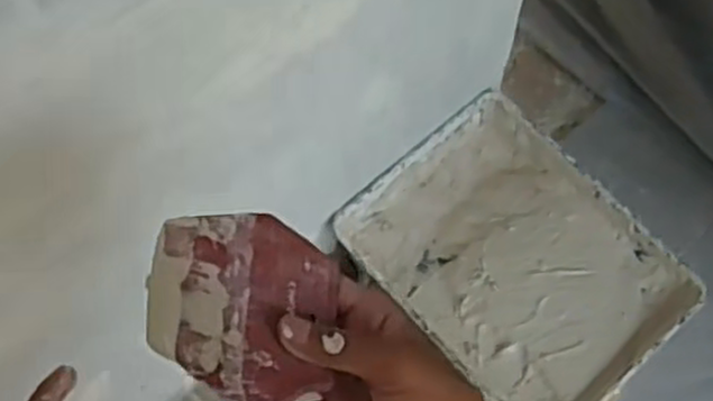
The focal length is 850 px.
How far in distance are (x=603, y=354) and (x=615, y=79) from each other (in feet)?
2.496

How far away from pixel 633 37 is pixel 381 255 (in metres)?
0.551

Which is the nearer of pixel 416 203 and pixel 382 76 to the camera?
pixel 382 76

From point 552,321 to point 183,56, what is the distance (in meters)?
0.576

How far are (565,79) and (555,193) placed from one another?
664mm

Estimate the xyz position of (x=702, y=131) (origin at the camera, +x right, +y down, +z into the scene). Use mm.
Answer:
(529, -105, 1313)

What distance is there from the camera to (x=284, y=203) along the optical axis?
0.822 m

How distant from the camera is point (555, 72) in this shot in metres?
1.646

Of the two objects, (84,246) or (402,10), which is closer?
(84,246)

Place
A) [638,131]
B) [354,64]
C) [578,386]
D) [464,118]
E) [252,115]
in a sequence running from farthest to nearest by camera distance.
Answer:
[638,131] > [464,118] > [578,386] > [354,64] > [252,115]

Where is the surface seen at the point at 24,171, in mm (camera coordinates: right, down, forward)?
(-206, -18, 525)

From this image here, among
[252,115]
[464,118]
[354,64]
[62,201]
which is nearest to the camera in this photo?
[62,201]

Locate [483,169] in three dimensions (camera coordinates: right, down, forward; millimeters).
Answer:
(161, -40, 1082)

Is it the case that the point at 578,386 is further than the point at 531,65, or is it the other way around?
the point at 531,65

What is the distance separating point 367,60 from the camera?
75.4 centimetres

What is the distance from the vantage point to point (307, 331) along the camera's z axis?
0.404 meters

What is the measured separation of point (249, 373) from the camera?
39.1 centimetres

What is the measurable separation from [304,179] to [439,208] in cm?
28.6

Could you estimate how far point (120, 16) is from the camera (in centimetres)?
48.4

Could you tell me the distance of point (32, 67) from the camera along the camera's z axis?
0.462m

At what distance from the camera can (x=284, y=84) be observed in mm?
675

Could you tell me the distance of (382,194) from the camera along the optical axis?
101.1 cm

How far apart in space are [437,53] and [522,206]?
0.268 meters
